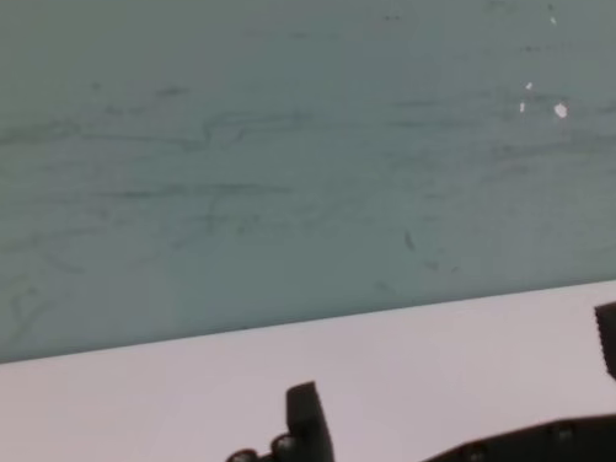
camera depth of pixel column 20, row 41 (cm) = 43.0
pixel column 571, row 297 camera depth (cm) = 50.5
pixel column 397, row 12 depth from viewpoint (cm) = 45.7
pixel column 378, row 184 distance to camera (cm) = 48.6
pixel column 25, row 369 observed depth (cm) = 46.6
